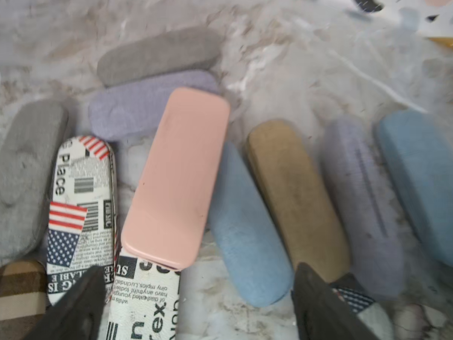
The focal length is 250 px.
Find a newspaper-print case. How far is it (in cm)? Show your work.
Location: (83, 206)
Opposite edges: (49, 219), (116, 221)
Size in the image = √((116 - 49)² + (221 - 219)²) = 67 px
Actual size ≈ 6.3 cm
Depth = focal length × actual size / size in the image = 250 × 6.3 / 67 = 23.5 cm
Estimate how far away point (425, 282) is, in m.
0.259
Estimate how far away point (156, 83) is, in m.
0.305
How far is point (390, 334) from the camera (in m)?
0.216
